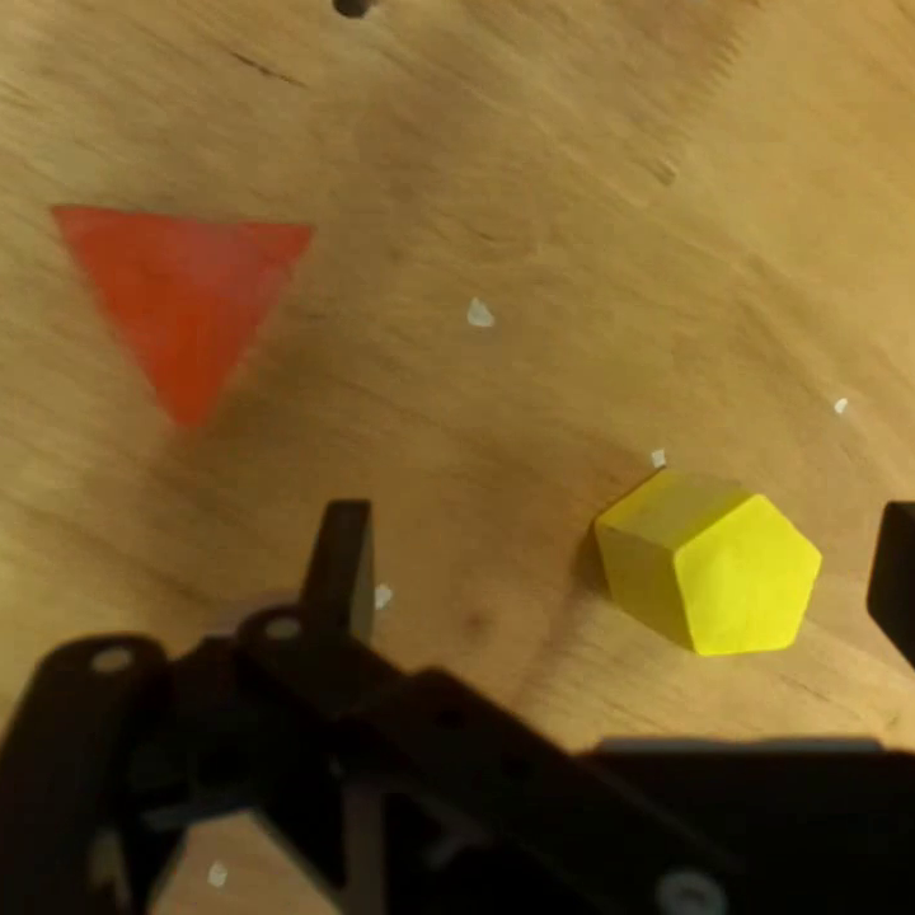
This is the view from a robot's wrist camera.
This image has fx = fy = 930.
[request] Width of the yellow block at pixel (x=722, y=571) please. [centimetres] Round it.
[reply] Around 5 cm, I'd say.
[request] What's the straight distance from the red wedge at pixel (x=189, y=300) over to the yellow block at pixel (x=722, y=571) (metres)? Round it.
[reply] Somewhere around 0.14 m.
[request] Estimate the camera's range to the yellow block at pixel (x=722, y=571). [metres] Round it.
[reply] It's 0.21 m away.
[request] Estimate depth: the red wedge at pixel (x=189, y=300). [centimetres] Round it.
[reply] Roughly 21 cm.
